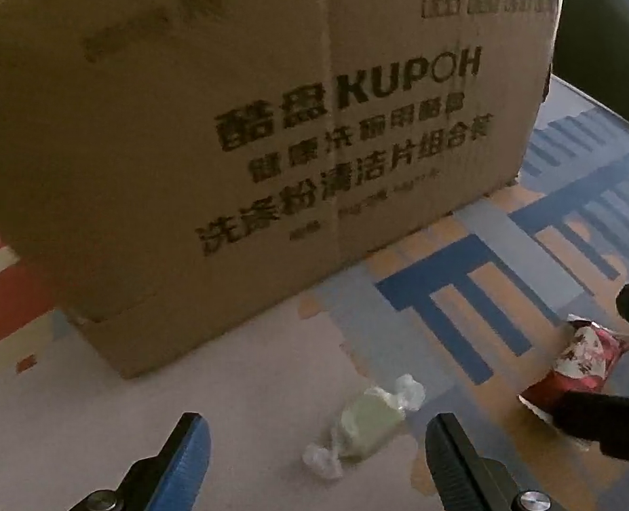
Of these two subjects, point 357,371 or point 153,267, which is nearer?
point 153,267

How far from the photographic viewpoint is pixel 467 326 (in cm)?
16.6

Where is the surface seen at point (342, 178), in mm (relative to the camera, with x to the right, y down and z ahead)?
(10, -28, 147)

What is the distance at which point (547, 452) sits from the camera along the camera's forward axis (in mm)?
126

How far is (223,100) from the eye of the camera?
0.338 ft

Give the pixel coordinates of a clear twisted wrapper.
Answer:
[362, 426]

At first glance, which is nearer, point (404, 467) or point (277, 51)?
point (277, 51)

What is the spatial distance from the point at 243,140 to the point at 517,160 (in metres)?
0.160

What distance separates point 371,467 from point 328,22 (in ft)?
0.467

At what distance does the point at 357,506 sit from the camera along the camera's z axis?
0.401 feet

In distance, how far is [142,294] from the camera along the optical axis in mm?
130

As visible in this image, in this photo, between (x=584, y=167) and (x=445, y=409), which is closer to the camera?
(x=445, y=409)

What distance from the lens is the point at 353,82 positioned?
0.120m

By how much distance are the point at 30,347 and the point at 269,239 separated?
0.479 ft

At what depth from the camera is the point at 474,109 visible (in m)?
0.158

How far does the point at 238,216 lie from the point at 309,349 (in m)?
0.064

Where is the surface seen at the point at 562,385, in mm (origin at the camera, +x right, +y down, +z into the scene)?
(90, 44, 126)

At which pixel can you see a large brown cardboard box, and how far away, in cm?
[241, 123], 11.1 cm

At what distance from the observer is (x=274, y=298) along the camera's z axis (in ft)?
0.566
